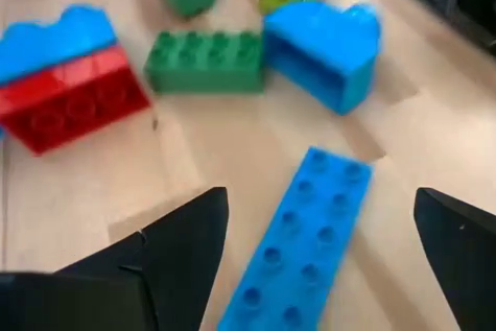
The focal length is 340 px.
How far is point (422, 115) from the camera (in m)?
0.186
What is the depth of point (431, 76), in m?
0.203
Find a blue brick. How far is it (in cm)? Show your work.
Pixel: (279, 299)
Edges: (265, 234), (336, 269)
Size in pixels = √((336 - 265)² + (269 - 234)²) = 79 px
Physical size ≈ 3.1 cm
Depth = focal length · physical size / size in pixels = 340 · 3.1 / 79 = 13.3 cm
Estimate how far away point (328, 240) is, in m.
0.136
